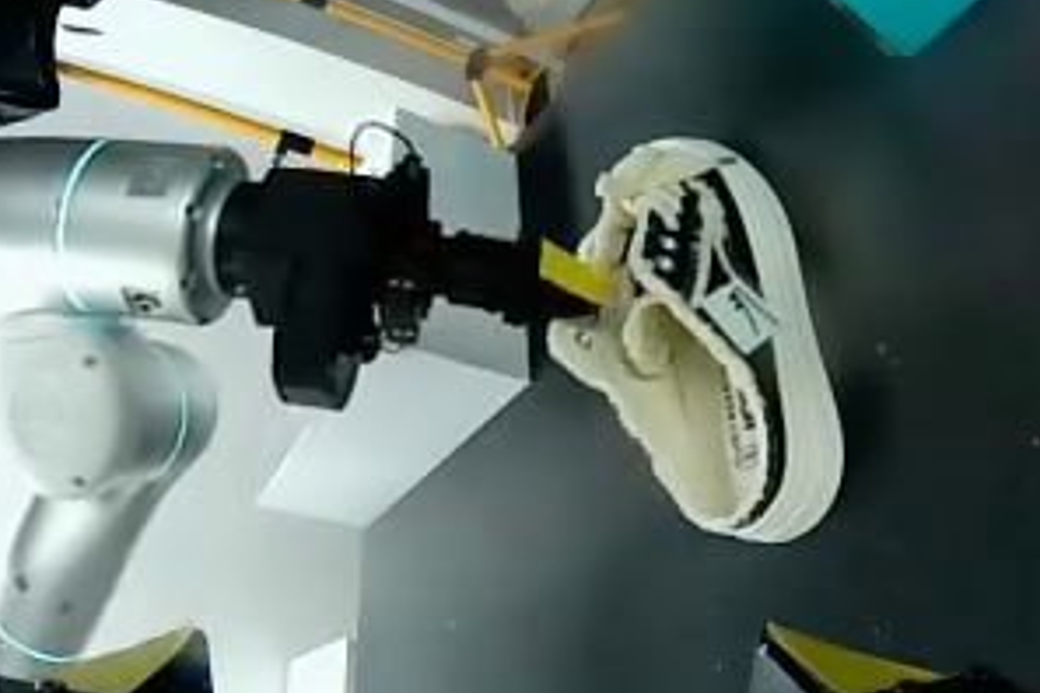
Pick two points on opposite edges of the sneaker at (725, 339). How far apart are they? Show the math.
Physical span: about 12.1 cm
Edge pixels: (579, 377), (807, 319)
Apparent span = sqrt((807 - 579)^2 + (377 - 319)^2) = 235 px
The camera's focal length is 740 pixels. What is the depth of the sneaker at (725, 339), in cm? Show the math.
Depth = focal length * physical span / apparent span = 740 * 12.1 / 235 = 38.1 cm
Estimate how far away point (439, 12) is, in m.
2.285
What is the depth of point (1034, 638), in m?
0.205
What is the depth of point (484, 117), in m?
2.335
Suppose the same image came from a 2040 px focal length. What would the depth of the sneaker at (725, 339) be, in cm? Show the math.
Depth = focal length * physical span / apparent span = 2040 * 12.1 / 235 = 105.0 cm
